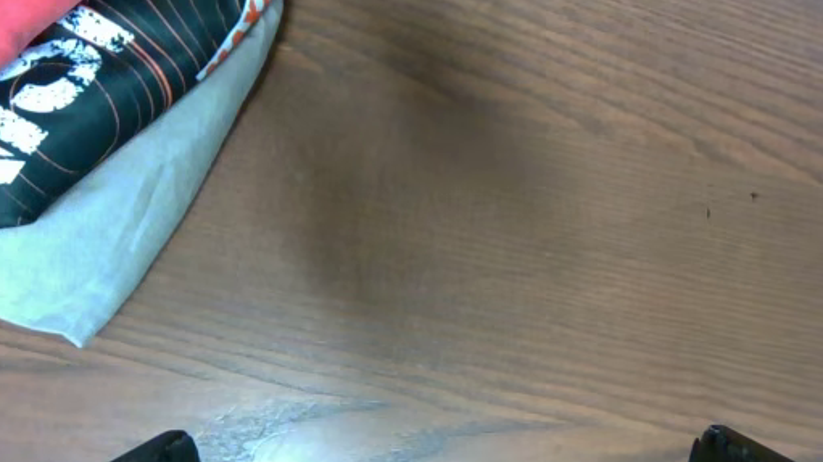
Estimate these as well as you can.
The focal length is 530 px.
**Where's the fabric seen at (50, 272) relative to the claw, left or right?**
Left.

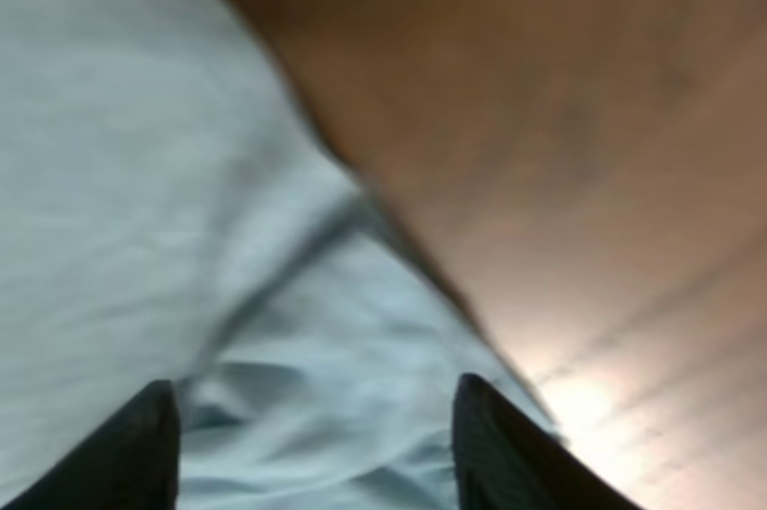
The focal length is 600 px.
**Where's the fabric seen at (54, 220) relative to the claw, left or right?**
Left.

